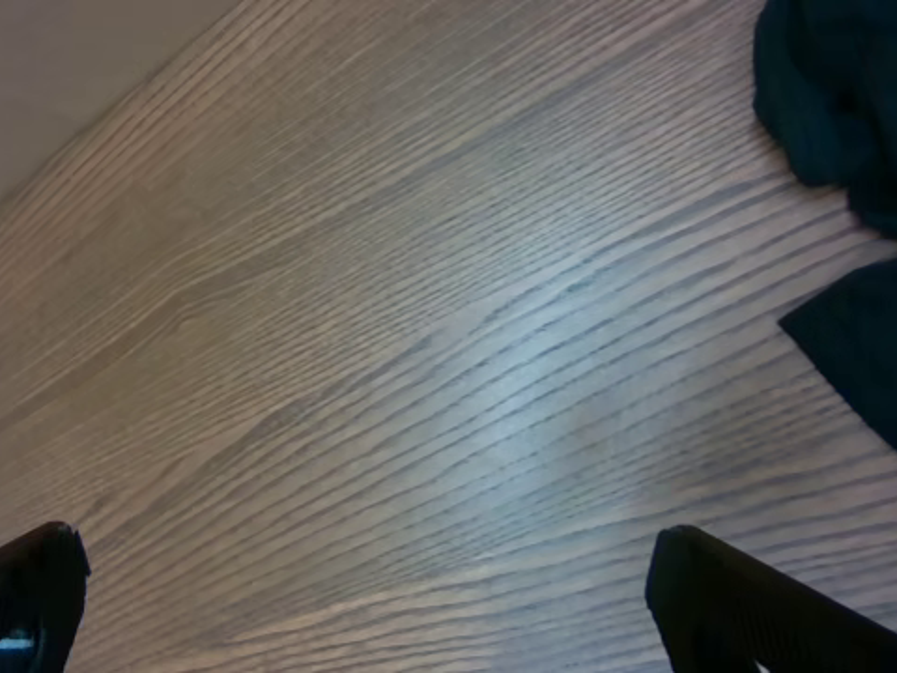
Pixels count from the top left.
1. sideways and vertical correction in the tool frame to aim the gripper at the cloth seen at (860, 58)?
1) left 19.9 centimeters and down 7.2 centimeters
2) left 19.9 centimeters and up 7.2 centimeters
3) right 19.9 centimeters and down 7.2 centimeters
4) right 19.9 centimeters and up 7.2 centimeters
4
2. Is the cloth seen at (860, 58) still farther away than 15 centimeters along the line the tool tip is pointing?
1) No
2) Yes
2
